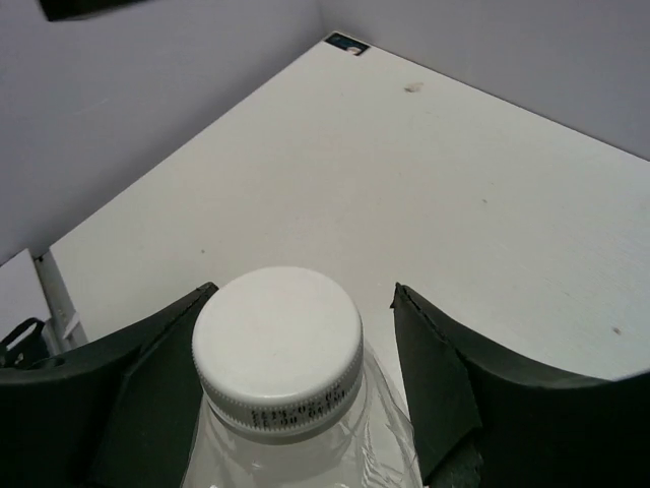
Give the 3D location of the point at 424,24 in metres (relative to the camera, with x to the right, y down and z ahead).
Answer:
(0.158, -0.360, 0.631)

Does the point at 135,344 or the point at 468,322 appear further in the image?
the point at 468,322

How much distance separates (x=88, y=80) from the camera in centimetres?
63.6

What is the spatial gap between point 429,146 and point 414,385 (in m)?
0.532

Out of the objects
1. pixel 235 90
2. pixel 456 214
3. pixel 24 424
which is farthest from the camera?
pixel 235 90

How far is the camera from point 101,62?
63.1 cm

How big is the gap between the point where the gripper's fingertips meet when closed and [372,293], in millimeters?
354

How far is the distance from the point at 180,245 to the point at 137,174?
25.0 centimetres

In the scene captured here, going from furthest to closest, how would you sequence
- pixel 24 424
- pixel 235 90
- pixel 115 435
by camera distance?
pixel 235 90
pixel 115 435
pixel 24 424

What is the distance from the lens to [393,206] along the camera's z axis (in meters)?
0.554

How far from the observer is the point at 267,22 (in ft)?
2.514

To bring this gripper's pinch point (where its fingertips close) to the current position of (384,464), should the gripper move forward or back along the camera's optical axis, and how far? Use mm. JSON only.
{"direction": "forward", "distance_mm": 243}

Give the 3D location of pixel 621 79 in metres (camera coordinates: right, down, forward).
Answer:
(0.341, -0.196, 0.453)

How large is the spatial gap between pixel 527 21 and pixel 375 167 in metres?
0.264

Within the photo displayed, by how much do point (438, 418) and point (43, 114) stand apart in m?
0.755

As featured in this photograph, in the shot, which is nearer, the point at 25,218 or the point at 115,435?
the point at 115,435

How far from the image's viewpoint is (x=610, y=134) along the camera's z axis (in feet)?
1.656

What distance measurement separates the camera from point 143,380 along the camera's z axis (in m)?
0.084

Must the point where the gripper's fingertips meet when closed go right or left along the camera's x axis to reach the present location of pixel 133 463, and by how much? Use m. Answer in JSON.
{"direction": "left", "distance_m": 0.033}

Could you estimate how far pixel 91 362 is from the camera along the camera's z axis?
76 mm

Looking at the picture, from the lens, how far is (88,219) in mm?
721

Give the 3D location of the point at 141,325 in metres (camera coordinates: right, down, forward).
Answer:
(-0.047, 0.019, 0.102)

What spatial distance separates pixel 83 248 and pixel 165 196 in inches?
6.49

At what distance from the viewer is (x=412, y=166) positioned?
0.583 meters

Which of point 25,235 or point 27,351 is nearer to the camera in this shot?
point 27,351

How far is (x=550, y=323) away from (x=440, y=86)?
0.422 meters

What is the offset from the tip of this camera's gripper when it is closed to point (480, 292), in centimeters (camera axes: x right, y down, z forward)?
(18.6, 3.2, 31.0)
